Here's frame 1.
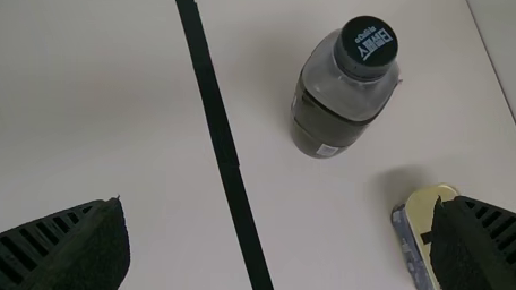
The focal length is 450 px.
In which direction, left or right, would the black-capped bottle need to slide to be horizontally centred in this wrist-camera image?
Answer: Left
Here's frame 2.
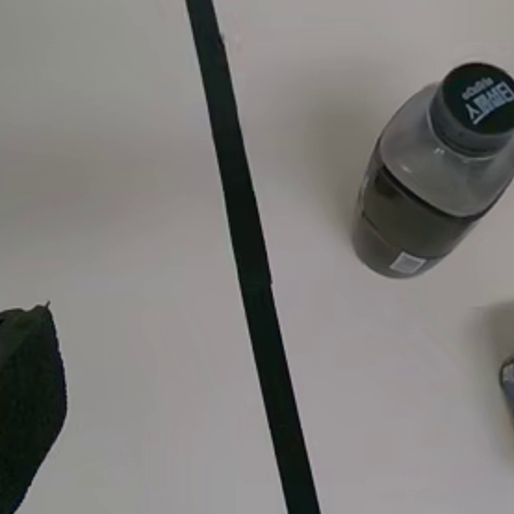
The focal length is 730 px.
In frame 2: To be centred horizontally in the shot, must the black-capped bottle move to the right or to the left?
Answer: Left
